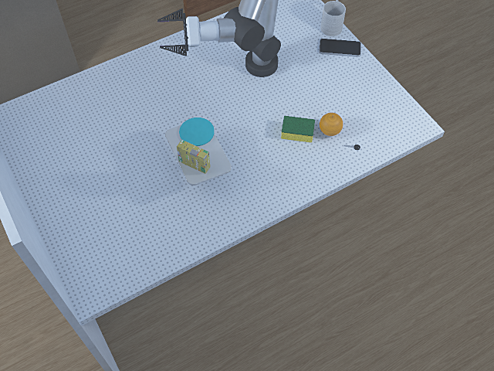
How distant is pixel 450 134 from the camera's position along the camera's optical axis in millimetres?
2961

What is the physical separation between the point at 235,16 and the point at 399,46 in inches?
72.32

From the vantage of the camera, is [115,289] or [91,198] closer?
[115,289]

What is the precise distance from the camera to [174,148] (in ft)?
5.832

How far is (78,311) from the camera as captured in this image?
161.2 centimetres

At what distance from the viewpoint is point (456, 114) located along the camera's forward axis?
302.6 cm

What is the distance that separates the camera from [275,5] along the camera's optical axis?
182.9 centimetres

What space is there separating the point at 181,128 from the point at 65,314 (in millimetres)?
627

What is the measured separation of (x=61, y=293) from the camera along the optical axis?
148.5 centimetres

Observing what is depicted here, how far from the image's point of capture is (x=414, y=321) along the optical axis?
2.469 m

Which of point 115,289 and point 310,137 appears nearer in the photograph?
point 115,289

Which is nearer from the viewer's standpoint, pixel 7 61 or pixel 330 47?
pixel 330 47

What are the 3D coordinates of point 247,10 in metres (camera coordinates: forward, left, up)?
(1.660, -0.001, 0.474)

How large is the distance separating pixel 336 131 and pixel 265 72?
13.02 inches

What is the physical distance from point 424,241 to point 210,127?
1291 mm

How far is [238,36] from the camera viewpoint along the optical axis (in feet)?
5.420

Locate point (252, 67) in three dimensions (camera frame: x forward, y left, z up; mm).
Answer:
(2016, -19, 388)

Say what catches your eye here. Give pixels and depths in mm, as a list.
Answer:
- phone [340, 47]: 2099 mm
- coaster [197, 131]: 1805 mm
